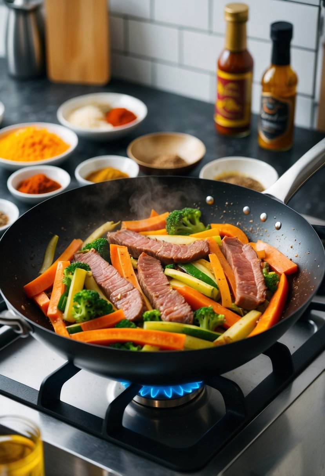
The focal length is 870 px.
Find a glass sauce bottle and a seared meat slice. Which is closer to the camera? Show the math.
Glass sauce bottle: at (234, 75), depth: about 106.0 cm
Seared meat slice: at (158, 247), depth: about 83.9 cm
Compare the depths: 83.9 < 106.0
Answer: seared meat slice
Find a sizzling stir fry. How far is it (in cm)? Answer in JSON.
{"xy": [163, 284], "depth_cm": 79.3}
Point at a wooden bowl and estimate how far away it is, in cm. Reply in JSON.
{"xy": [166, 148], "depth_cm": 109.2}
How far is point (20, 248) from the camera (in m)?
0.839
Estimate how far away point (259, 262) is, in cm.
81.6
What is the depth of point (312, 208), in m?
0.994
